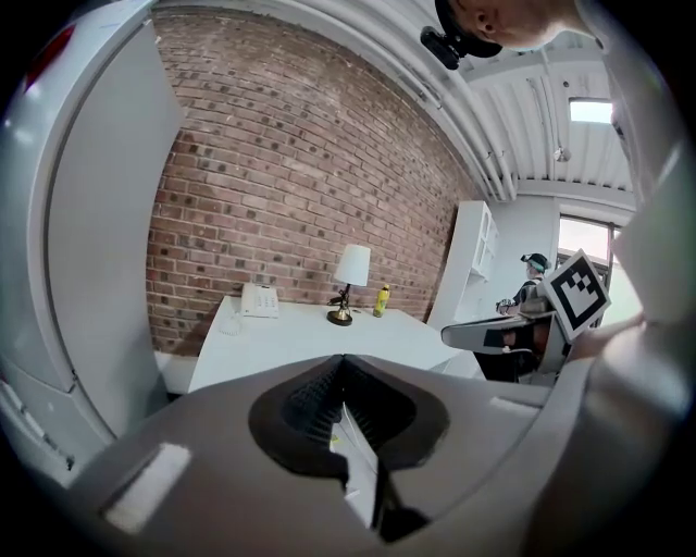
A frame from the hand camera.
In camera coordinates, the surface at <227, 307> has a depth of 60 cm.
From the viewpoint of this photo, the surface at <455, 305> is 142 cm away.
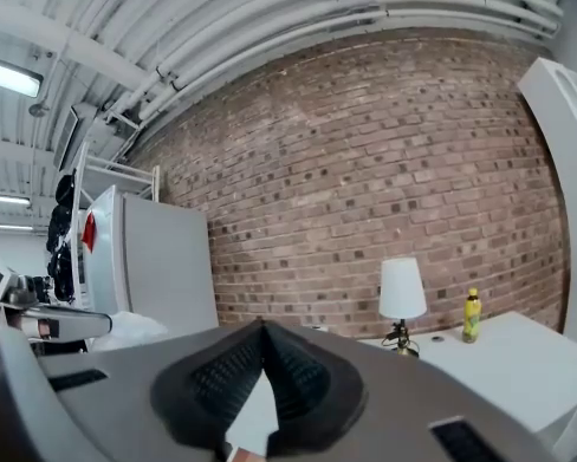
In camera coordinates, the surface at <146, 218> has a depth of 61 cm.
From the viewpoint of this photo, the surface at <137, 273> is 54 cm away.
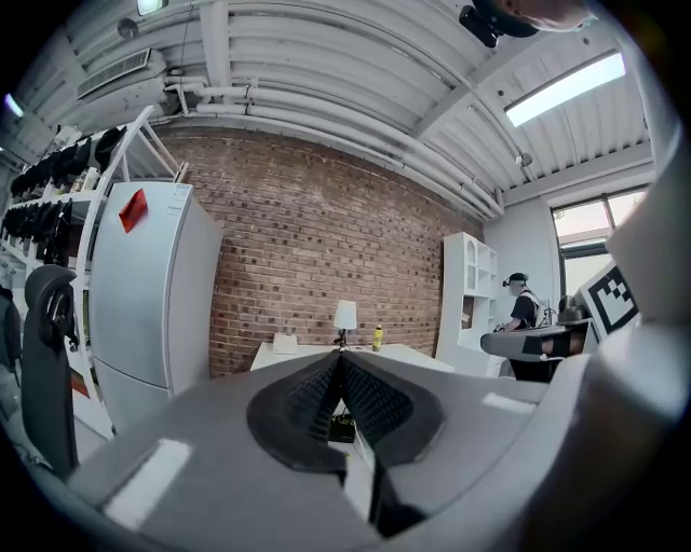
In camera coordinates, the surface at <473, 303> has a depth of 192 cm.
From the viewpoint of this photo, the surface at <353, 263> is 137 cm away.
